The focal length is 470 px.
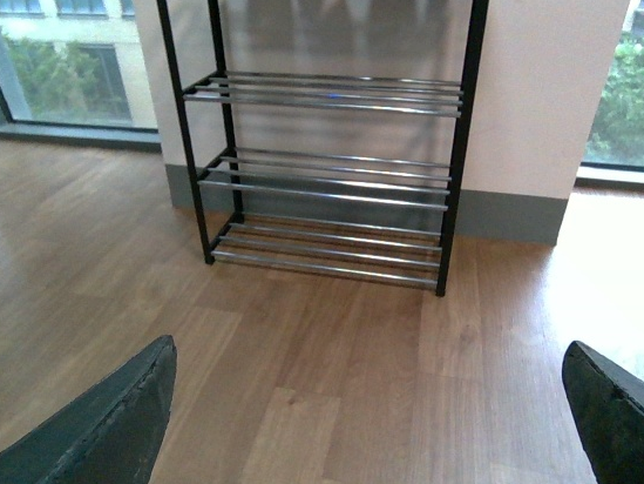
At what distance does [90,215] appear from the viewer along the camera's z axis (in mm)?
1208

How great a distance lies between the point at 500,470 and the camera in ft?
1.97

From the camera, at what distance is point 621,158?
1277 millimetres

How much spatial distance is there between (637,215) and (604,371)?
128.8 cm

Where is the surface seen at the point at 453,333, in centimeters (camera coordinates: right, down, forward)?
(23.1, 16.0, 81.3)

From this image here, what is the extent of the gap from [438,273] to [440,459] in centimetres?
42.0

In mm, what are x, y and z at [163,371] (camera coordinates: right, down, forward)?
(-31, 25, 91)

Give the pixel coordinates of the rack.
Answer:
(326, 172)

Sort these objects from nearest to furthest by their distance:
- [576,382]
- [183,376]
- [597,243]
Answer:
[576,382], [183,376], [597,243]

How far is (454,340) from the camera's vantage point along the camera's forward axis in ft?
2.62

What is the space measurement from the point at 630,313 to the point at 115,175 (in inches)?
53.54

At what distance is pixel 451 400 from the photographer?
695mm

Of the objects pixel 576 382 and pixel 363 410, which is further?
pixel 363 410

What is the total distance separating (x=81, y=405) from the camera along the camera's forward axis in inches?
2.96

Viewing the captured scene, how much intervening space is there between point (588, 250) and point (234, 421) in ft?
2.72

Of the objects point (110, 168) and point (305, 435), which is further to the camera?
point (110, 168)

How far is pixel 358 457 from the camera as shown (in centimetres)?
62.4

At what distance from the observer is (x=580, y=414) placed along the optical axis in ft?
0.29
